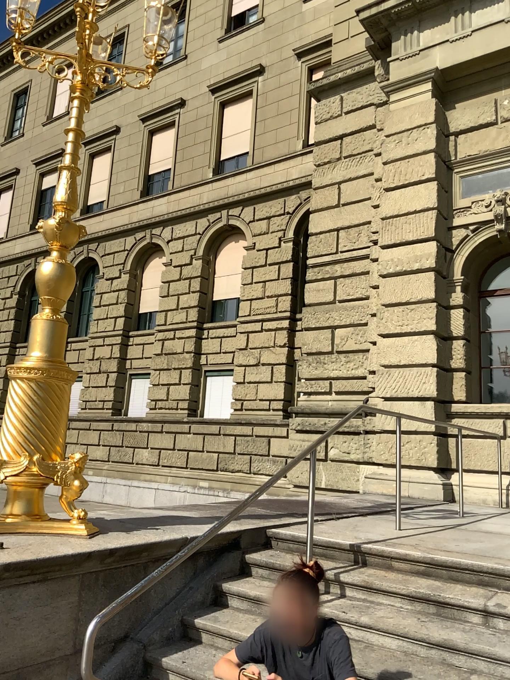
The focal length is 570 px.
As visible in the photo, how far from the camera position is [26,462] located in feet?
11.0

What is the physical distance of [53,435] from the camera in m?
3.48

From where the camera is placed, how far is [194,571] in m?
3.80

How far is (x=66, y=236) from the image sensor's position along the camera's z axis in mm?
3664

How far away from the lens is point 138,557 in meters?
3.44

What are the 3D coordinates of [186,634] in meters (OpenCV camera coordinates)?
(-0.42, 1.85, 3.46)

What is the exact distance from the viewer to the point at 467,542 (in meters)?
4.10

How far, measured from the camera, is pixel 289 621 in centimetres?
229

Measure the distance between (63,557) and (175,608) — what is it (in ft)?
2.98

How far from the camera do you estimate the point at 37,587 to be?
2.85 meters

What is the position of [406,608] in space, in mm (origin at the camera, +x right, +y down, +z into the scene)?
(872, 1576, 3238)

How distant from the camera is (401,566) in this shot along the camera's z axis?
12.2 ft

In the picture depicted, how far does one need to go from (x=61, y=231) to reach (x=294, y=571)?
8.41 ft

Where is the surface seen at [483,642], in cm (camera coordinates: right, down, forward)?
(116, 157, 286)
